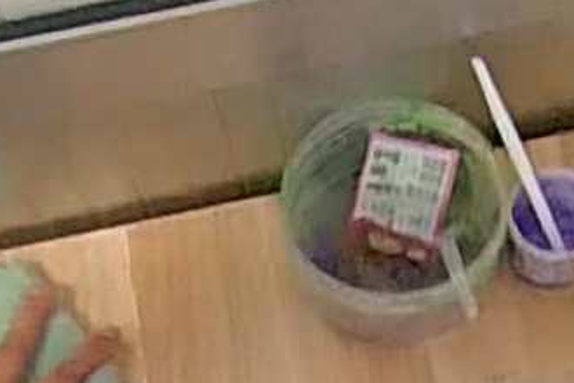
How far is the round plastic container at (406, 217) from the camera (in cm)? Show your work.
Edges: (392, 99), (392, 337)
True span ≈ 12.9 cm
Span in pixels = 337 - 99 = 238 px
Focal length ≈ 1200 px
Depth = focal length * true span / span in pixels = 1200 * 12.9 / 238 = 65.0 cm
